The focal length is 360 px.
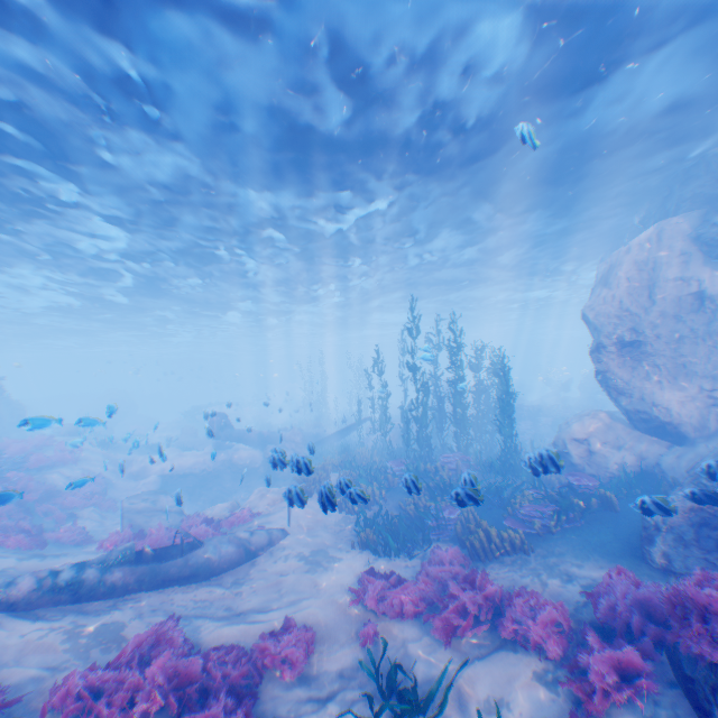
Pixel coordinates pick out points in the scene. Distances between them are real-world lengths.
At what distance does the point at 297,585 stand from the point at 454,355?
11153 millimetres

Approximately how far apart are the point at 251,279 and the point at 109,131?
15265mm

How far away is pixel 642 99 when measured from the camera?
10453 mm

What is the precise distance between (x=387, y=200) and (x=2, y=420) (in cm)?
3390

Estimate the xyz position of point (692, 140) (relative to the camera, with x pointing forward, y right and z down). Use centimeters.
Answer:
(1252, 1164, -761)

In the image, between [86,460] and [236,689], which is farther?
[86,460]

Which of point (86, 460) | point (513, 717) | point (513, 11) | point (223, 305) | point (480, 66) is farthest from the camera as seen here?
point (223, 305)

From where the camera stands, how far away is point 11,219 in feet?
50.6

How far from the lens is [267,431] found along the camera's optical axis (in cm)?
2566

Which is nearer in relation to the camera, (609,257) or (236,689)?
(236,689)

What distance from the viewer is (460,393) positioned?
1597 centimetres

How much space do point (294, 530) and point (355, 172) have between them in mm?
12982

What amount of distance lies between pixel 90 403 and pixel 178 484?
33075mm

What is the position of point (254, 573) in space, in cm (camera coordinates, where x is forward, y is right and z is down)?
(973, -284, 583)

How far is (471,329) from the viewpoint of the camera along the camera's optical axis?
59.2m

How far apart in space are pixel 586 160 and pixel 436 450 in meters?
14.5

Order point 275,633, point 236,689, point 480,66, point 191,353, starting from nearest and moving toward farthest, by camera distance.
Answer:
point 236,689 < point 275,633 < point 480,66 < point 191,353

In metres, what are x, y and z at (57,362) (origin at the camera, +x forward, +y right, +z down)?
(78.25, -65.66, 0.86)

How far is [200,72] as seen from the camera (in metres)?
8.80

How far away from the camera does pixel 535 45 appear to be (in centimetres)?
855

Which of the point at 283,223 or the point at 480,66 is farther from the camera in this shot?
the point at 283,223

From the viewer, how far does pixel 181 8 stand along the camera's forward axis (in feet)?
24.0

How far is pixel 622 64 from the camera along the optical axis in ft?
30.2
